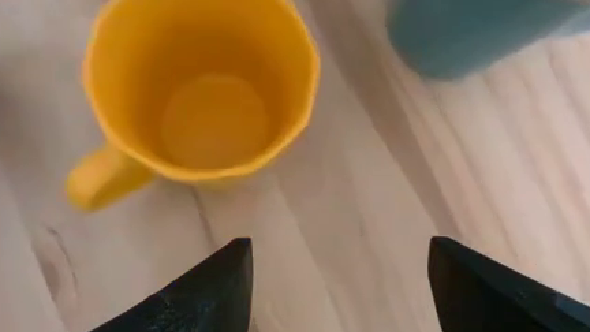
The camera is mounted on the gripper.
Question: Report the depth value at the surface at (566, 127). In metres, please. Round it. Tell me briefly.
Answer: The range from the camera to the surface at (566, 127) is 0.30m.

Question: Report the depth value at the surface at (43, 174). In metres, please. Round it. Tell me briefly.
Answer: The range from the camera to the surface at (43, 174) is 0.25m.

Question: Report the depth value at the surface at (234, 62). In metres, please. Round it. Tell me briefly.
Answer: The range from the camera to the surface at (234, 62) is 0.26m.

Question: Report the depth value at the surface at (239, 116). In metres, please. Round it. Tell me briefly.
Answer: The range from the camera to the surface at (239, 116) is 0.27m.

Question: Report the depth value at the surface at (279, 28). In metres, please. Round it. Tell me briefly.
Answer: The range from the camera to the surface at (279, 28) is 0.20m.

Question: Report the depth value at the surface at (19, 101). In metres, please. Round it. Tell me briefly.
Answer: The range from the camera to the surface at (19, 101) is 0.26m.

